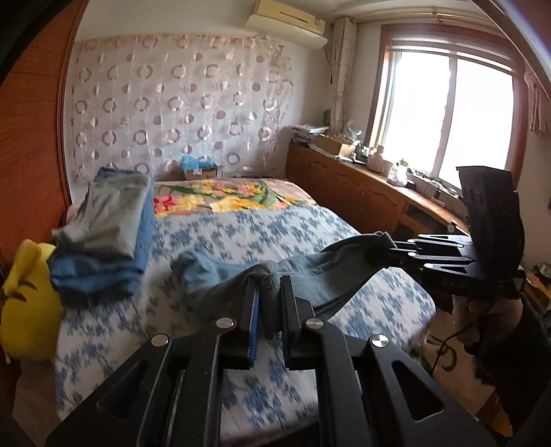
- How far apart are the point at (111, 369) and the point at (245, 56) in real space, point to point? Tell me briefly.
- Looks like 224.2 cm.
- Give the pixel coordinates of the bed.
- (276, 234)
